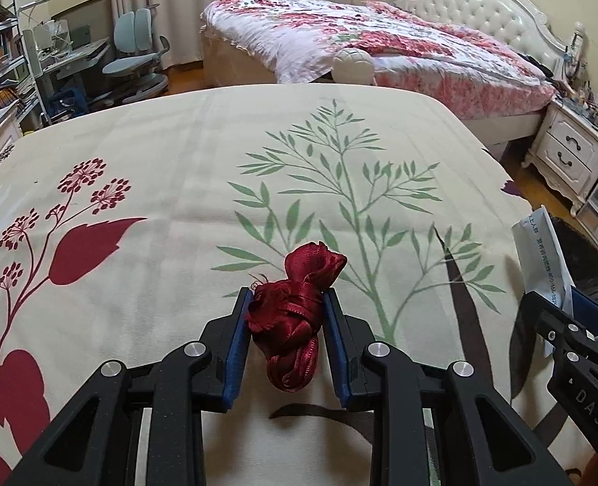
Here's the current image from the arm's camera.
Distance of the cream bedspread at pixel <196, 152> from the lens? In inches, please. 8.9 in
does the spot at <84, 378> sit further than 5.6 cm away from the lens yes
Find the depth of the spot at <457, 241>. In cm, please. 17.4 cm
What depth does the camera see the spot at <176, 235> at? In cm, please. 16.7 cm
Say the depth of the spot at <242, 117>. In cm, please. 26.7 cm
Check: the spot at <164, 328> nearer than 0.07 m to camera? no
